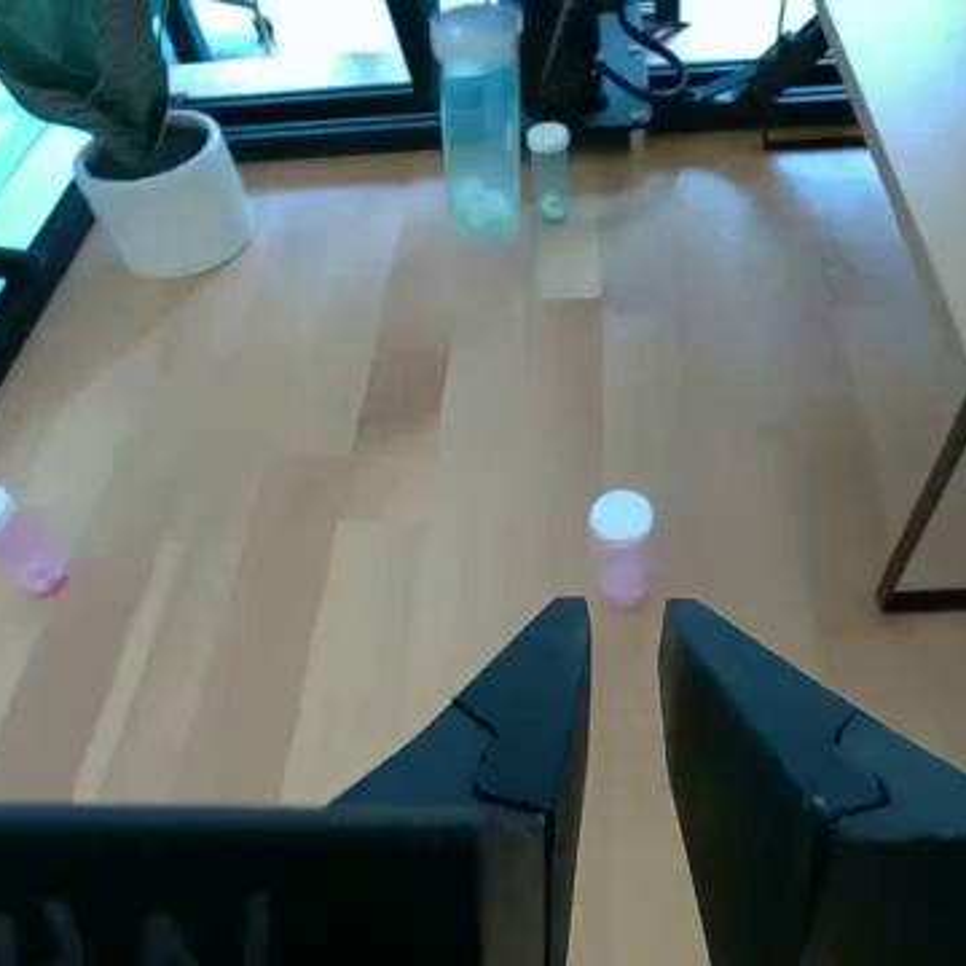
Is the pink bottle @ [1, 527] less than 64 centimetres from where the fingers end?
yes
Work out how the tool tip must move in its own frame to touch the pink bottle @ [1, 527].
left 26.9 centimetres, down 9.9 centimetres, forward 27.8 centimetres
